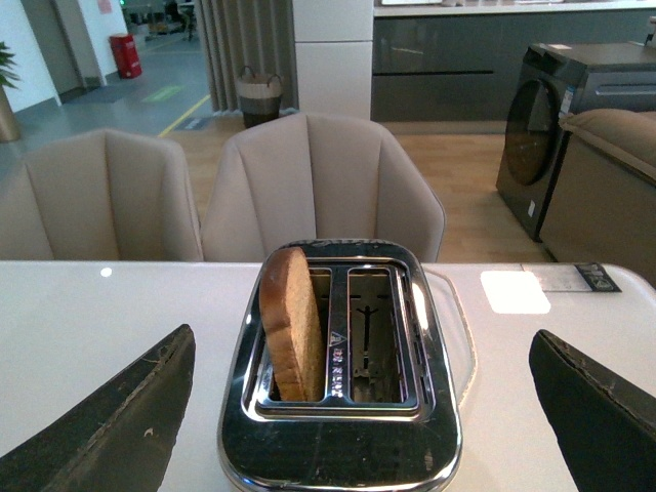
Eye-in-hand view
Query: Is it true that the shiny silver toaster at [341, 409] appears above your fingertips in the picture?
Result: No.
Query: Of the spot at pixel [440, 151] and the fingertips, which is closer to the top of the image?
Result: The spot at pixel [440, 151].
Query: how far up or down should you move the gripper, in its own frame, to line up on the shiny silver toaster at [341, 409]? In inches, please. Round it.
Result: 6 in down.
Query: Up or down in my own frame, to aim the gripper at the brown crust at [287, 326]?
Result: Down.
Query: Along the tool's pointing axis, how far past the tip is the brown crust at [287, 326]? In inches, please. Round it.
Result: 5 in.
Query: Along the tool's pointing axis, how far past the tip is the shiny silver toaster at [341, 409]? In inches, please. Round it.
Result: 4 in.
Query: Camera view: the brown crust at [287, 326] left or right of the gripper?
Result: Left.
